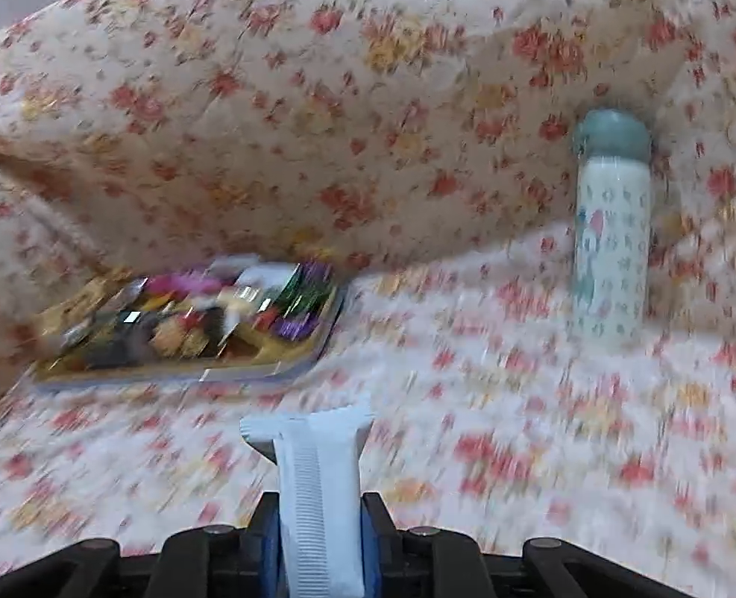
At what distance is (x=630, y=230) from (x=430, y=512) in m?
0.268

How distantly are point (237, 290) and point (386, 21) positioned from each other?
0.943 ft

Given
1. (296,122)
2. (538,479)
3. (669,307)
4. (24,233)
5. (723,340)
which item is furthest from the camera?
(24,233)

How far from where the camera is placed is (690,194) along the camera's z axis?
0.413m

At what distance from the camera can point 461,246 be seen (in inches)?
22.10

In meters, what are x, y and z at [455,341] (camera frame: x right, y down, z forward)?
(0.073, 0.034, 0.461)

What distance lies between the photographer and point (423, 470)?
33.9cm

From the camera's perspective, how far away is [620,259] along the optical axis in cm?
41.0

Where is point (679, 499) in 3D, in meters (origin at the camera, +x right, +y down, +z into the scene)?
(0.185, 0.109, 0.273)

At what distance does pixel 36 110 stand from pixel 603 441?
0.613 metres

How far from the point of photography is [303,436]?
13.8 centimetres

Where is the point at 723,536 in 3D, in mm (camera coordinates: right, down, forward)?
(198, 120, 238)

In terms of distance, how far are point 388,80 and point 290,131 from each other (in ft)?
0.343

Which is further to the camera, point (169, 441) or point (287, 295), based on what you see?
point (287, 295)

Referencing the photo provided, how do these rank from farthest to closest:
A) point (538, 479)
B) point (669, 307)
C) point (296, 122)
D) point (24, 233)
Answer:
point (24, 233), point (296, 122), point (669, 307), point (538, 479)

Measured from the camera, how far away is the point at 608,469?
0.309m

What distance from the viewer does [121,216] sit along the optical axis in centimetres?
60.5

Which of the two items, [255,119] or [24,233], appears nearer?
[255,119]

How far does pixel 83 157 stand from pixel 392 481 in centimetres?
45.7

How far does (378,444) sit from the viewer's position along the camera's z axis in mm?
367

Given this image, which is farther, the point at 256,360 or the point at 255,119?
the point at 255,119

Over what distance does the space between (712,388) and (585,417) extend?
107mm

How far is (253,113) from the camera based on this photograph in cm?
48.6
